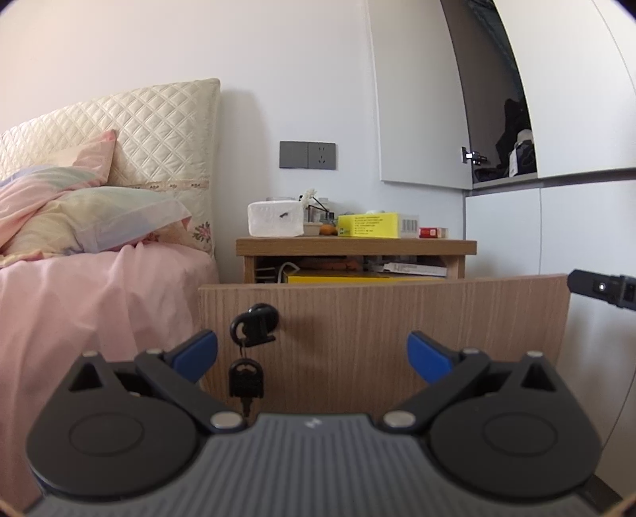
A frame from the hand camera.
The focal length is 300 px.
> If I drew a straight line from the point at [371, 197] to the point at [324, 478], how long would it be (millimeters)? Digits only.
922
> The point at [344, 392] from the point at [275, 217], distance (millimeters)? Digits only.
317
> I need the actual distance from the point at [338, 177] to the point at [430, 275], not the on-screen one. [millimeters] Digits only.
488
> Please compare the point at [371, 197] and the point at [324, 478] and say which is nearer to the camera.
point at [324, 478]
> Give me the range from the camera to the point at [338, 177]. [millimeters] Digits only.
890
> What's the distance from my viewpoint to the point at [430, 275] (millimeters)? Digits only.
524
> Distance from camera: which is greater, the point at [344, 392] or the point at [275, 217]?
point at [275, 217]
